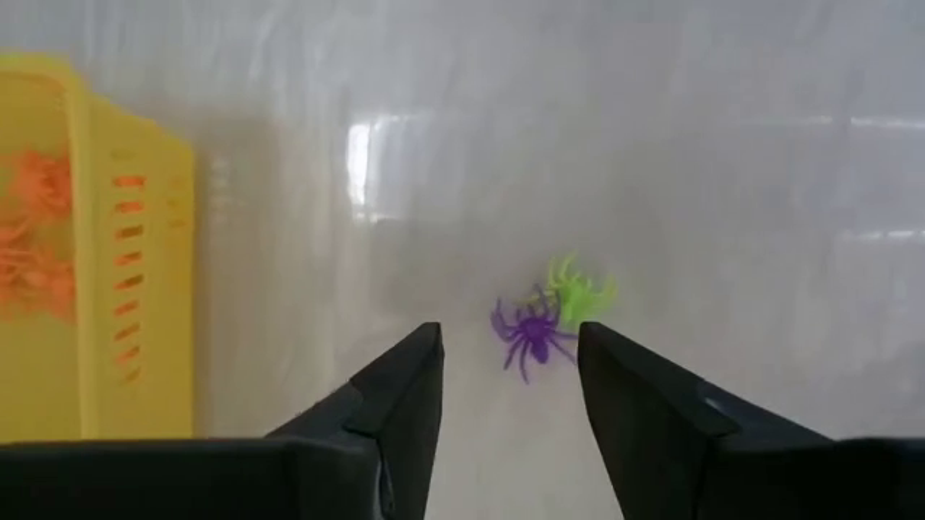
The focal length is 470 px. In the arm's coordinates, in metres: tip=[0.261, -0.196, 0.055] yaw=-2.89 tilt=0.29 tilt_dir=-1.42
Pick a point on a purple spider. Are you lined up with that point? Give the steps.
Purple spider: at (531, 335)
Where the gripper would land: (495, 316)
Offset right in the image ≈ 0.012 m
Offset up in the image ≈ -0.007 m
Image right, in the arm's axes = (cos(yaw), sin(yaw)) = (cos(-2.89), sin(-2.89)) = (-0.969, -0.249)
Image up, in the arm's axes = (-sin(yaw), cos(yaw)) = (0.249, -0.969)
Move = offset right * image right + offset up * image up = 0.012 * (-0.969, -0.249) + (-0.007) * (0.249, -0.969) = (-0.013, 0.004) m
Target = tip + move = (0.261, -0.196) + (-0.013, 0.004) = (0.248, -0.192) m
Length of the move = sqrt((-0.013)^2 + 0.004^2) = 0.014 m
Lined up (within 0.02 m)? 0.014 < 0.02, so yes
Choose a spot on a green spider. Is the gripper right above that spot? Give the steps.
Green spider: at (577, 295)
Where the gripper would land: (495, 316)
Offset right in the image ≈ 0.026 m
Offset up in the image ≈ 0.006 m
Image right, in the arm's axes = (cos(yaw), sin(yaw)) = (cos(-2.89), sin(-2.89)) = (-0.969, -0.249)
Image up, in the arm's axes = (-sin(yaw), cos(yaw)) = (0.249, -0.969)
Move = offset right * image right + offset up * image up = 0.026 * (-0.969, -0.249) + 0.006 * (0.249, -0.969) = (-0.024, -0.012) m
Target = tip + move = (0.261, -0.196) + (-0.024, -0.012) = (0.237, -0.208) m
Length of the move = sqrt((-0.024)^2 + (-0.012)^2) = 0.027 m
Lined up (within 0.02 m)? 0.027 >= 0.02, so no
